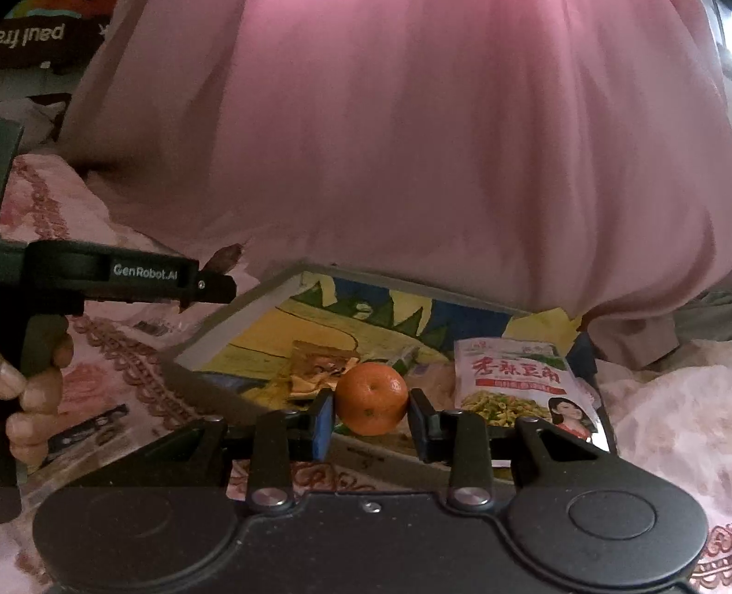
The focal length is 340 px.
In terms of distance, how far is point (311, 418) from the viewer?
0.10 m

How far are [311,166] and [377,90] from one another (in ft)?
0.53

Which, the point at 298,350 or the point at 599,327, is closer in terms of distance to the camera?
the point at 298,350

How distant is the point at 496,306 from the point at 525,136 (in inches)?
7.94

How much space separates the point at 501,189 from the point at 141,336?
0.43 m

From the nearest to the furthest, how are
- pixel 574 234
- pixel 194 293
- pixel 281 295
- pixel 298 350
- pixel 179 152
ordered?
pixel 194 293, pixel 298 350, pixel 574 234, pixel 281 295, pixel 179 152

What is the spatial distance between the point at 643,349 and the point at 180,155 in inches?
35.75

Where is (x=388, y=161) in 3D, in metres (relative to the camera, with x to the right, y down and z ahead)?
(0.032, -0.198, 0.480)

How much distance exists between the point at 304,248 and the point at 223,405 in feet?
1.12

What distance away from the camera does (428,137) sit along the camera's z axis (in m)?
0.44

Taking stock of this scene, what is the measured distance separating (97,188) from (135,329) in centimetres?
65.5

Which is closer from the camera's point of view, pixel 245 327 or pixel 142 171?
pixel 245 327

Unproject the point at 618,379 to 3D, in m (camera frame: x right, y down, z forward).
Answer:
(0.250, 0.078, 0.269)

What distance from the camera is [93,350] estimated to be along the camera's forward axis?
276mm

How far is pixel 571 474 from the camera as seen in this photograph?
0.06m

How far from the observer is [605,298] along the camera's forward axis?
1.089 feet

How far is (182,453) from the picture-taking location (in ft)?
0.24

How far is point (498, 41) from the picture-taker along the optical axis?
32.1 cm

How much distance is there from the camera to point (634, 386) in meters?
0.24

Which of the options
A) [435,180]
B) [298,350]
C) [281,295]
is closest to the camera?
[298,350]

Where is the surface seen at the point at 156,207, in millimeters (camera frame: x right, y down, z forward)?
(-484, -212, 678)

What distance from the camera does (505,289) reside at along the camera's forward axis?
15.50 inches

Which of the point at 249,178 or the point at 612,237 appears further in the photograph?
the point at 249,178
